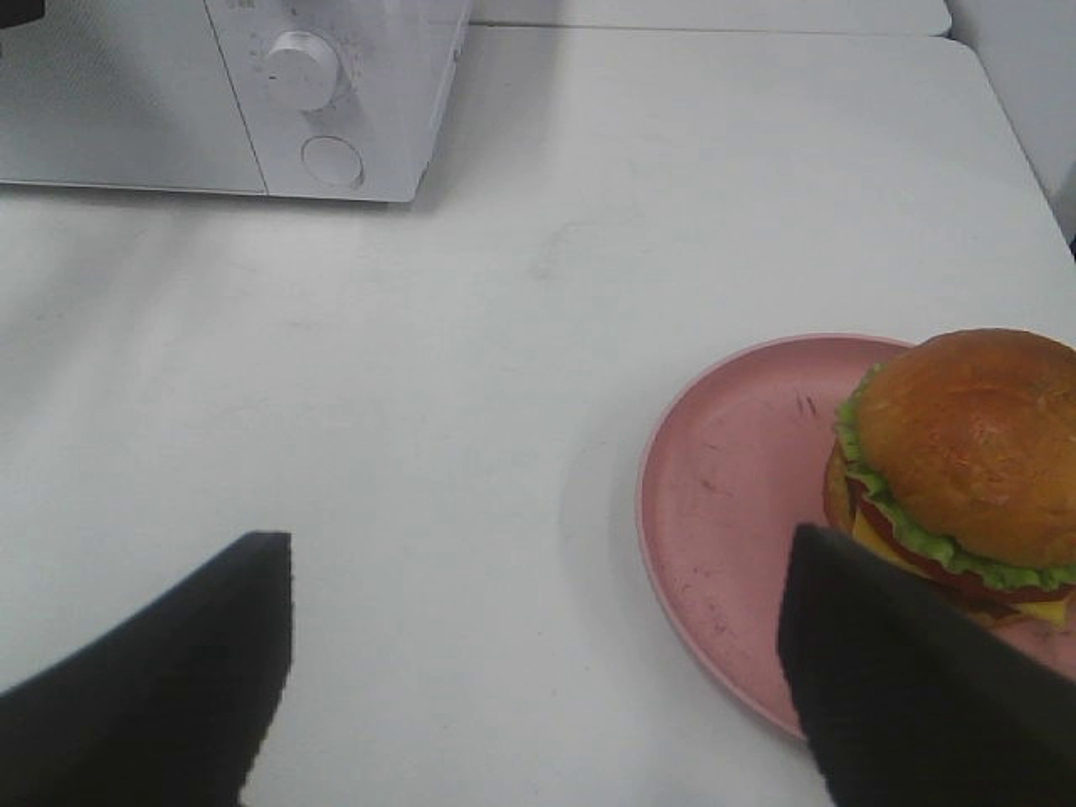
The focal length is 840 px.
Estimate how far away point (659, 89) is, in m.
0.62
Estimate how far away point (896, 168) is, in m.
0.56
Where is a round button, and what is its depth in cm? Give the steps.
Position in the image: (330, 158)
Endpoints: (303, 161), (360, 161)
Apparent size = 360 - 303 = 57 px
Physical size ~ 3.5 cm
Distance = focal length * physical size / apparent size = 840 * 3.5 / 57 = 51.6 cm
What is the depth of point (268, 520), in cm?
40.0
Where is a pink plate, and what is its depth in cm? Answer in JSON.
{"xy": [730, 478], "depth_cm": 40.1}
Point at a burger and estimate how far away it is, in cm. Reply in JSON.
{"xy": [950, 469], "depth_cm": 31.0}
